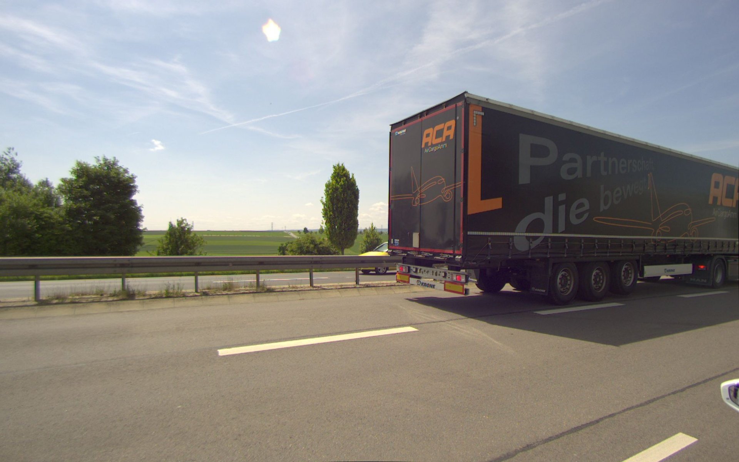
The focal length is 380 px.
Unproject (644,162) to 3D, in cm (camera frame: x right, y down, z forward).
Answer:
(731, -185, 1020)

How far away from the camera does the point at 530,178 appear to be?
7.80 metres

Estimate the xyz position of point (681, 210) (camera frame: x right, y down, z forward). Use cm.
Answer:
(917, -68, 1126)

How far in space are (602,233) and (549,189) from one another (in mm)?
2239

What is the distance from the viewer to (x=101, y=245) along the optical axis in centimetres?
3210

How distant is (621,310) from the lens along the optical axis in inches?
306

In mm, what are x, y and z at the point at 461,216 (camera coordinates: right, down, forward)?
(1620, -298, 6917)

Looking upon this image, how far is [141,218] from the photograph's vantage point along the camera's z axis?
118 feet

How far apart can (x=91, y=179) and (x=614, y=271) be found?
3919cm

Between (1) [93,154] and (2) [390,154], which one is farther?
(1) [93,154]

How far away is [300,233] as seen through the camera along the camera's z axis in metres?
46.6

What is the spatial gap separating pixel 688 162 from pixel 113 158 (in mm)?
40918

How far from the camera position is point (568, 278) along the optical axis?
8722 millimetres

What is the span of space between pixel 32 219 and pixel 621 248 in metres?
36.6

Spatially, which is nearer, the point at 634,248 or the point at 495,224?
the point at 495,224

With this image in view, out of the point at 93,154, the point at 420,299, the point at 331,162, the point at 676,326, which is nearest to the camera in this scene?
the point at 676,326

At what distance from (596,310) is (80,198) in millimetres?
38283

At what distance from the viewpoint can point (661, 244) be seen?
34.9ft

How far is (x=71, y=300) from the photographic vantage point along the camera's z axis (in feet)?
21.6

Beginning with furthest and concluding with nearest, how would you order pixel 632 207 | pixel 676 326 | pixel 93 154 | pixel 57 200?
pixel 93 154, pixel 57 200, pixel 632 207, pixel 676 326

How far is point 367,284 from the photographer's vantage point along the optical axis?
31.2ft

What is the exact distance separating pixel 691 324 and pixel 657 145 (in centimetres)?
586

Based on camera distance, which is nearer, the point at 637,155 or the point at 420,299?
the point at 420,299
